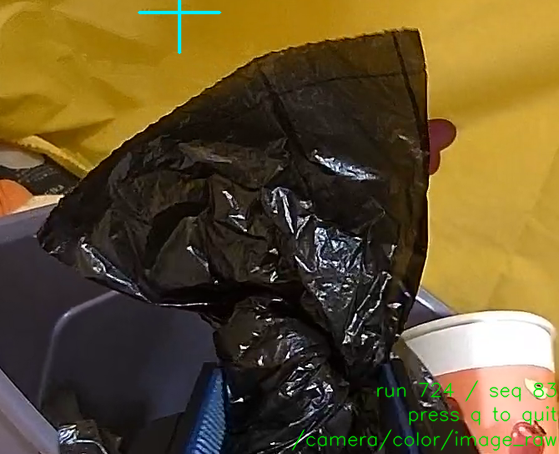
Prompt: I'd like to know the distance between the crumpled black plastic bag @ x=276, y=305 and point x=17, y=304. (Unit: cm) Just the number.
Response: 13.3

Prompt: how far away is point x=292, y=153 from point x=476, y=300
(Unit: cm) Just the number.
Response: 33.5

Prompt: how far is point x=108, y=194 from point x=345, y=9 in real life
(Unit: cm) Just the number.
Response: 28.6

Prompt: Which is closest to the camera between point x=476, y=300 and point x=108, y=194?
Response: point x=108, y=194

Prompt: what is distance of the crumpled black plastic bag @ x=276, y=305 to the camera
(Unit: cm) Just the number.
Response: 11.2

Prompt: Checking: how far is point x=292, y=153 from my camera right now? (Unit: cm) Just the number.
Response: 10.5

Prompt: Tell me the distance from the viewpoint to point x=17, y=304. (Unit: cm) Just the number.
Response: 18.8

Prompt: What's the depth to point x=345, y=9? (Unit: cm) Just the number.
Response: 34.7

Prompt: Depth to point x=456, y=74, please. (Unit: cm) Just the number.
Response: 32.8

